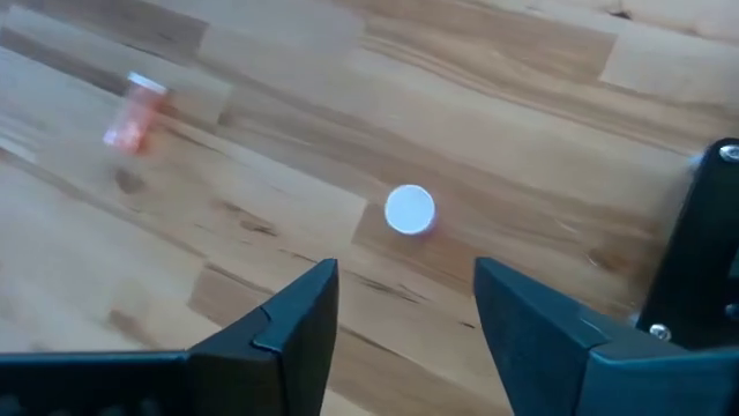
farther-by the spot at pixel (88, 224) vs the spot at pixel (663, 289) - 11 cm
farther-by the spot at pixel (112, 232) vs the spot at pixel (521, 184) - 6 cm
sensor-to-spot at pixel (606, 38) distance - 25 cm
